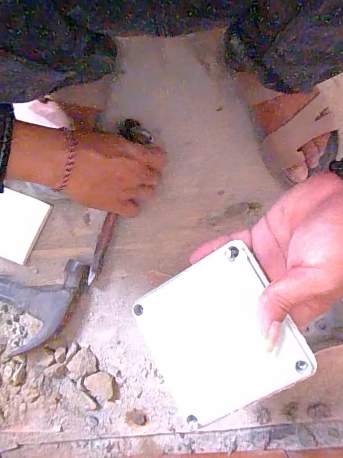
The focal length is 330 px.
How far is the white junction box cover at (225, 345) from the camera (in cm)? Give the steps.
Opposite edges: (183, 270), (258, 400)
Real size ≈ 11.0 cm
Size in pixels = √((258 - 183)² + (400 - 270)²) = 150 px
Depth = focal length · real size / size in pixels = 330 · 11.0 / 150 = 24.2 cm
